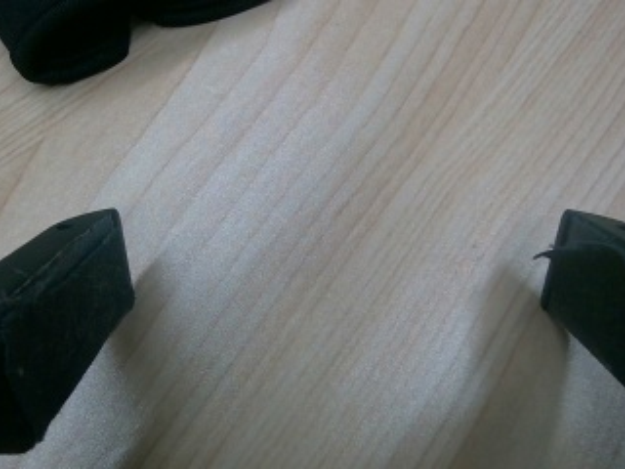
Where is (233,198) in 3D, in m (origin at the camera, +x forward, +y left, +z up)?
(0.104, 0.019, 0.009)

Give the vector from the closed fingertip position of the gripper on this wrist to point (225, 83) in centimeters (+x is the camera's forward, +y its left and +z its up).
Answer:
(0.6, 3.3, 4.4)

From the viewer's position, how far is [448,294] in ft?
0.32

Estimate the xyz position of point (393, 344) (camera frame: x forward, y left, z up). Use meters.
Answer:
(0.092, -0.018, -0.024)

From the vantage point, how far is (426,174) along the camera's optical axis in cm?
10.8

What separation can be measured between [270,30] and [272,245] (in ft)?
0.23

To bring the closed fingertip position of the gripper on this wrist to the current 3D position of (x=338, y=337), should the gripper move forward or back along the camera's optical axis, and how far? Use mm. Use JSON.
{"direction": "back", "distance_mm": 19}

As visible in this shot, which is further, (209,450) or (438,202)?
(438,202)

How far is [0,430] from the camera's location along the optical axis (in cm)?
5.5

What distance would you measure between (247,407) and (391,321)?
3.6 centimetres

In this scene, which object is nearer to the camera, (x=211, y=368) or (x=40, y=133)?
(x=211, y=368)

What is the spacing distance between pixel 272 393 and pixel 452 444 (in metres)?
0.04

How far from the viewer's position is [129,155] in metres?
0.11

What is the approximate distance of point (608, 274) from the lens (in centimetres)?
7.1

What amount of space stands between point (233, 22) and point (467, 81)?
0.07 metres

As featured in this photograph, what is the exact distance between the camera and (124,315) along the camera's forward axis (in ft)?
0.29

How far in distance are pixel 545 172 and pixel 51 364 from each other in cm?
11.5

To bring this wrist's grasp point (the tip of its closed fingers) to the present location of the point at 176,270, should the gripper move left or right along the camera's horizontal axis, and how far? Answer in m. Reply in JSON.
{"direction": "left", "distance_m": 0.040}

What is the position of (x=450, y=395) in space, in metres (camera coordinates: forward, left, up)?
(0.088, -0.029, -0.034)

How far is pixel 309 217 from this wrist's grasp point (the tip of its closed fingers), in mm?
14

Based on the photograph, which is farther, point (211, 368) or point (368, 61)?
point (368, 61)

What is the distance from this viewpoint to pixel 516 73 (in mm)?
122

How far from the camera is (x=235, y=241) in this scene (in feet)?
0.33

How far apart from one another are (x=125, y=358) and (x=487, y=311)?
0.08m

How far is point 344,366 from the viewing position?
0.296ft
